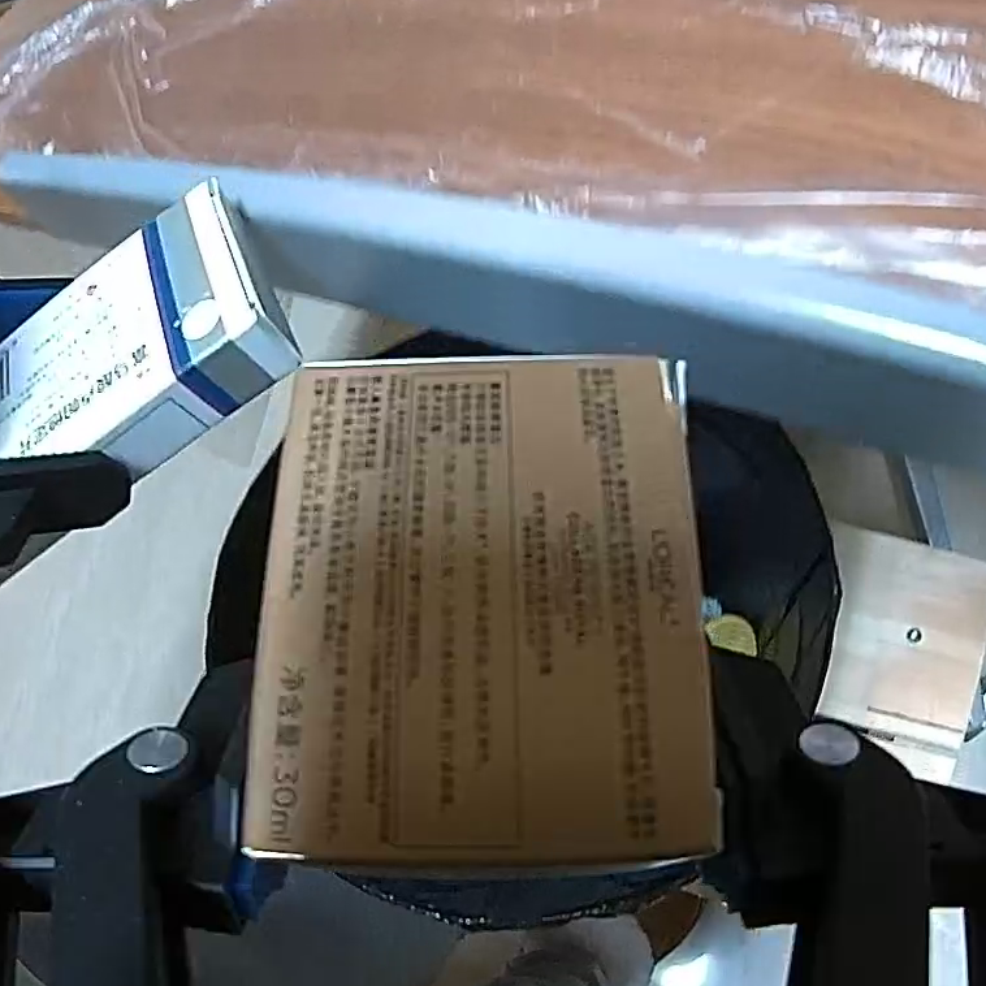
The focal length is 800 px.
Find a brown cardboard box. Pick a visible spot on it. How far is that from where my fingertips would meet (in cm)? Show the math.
Where the fingertips would meet: pixel (500, 628), depth ≈ 12.9 cm
Brown cardboard box: pixel (478, 636), depth ≈ 7.5 cm
Forward = object depth − fingertip depth = 7.5 − 12.9 = -5.4 cm
Right of the fingertips ≈ -0.3 cm
Down from the fingertips ≈ -1.4 cm
Straight-line distance = √(forward² + right² + down²) = √((-5.4)² + (-0.3)² + (-1.4)²) = 5.6 cm
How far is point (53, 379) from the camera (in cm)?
14.7
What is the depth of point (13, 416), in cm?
14.6
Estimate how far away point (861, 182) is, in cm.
14.9
